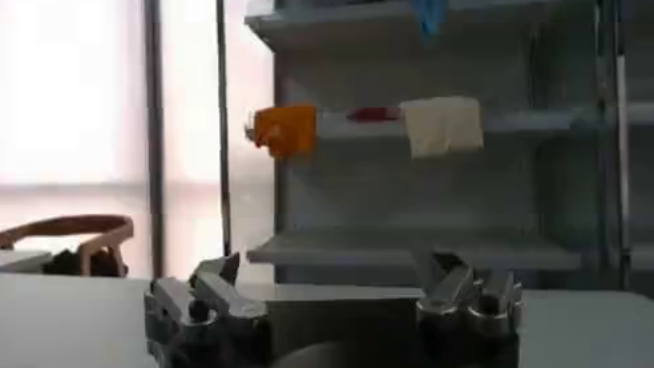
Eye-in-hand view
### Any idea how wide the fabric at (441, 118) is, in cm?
19.0 cm

